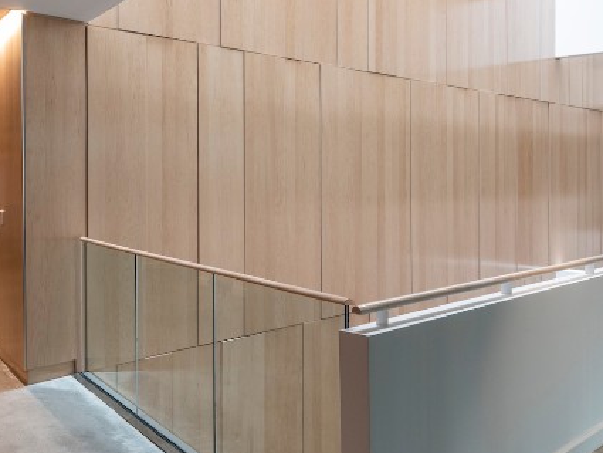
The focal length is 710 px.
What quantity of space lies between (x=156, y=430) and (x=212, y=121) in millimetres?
3138

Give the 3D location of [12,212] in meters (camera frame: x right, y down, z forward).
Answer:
(-2.37, -0.11, 5.41)

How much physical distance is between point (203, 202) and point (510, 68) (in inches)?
278

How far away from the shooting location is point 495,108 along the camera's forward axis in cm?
1130

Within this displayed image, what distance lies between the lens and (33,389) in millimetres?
5079

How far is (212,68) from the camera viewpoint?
6.46 m

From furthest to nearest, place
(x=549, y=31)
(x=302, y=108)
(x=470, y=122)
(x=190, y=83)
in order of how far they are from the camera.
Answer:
(x=549, y=31)
(x=470, y=122)
(x=302, y=108)
(x=190, y=83)

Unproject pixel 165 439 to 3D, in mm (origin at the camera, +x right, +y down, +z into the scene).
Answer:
(-825, 1246, 4117)

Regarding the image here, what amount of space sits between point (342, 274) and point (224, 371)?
449cm

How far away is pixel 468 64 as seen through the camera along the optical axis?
1064 centimetres

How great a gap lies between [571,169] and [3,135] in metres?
10.6

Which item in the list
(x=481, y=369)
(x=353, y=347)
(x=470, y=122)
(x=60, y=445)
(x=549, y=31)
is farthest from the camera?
(x=549, y=31)

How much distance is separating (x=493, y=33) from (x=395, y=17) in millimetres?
2881

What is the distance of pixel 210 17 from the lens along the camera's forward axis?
6.42 metres

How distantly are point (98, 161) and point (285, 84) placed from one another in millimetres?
2359

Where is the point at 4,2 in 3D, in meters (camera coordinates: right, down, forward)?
(-2.16, -1.63, 4.76)

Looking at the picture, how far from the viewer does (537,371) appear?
12.6ft

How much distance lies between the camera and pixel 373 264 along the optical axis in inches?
335

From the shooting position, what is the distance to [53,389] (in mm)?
5123

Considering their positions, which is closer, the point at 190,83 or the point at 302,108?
the point at 190,83

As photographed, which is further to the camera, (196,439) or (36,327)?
(36,327)

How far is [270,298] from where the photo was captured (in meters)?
3.36
